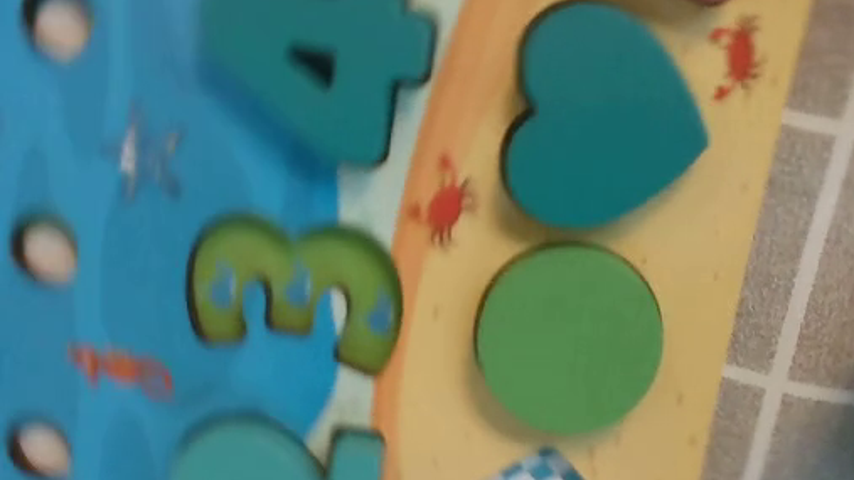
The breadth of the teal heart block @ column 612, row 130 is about 32 millimeters.
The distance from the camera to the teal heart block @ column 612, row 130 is 170 millimeters.
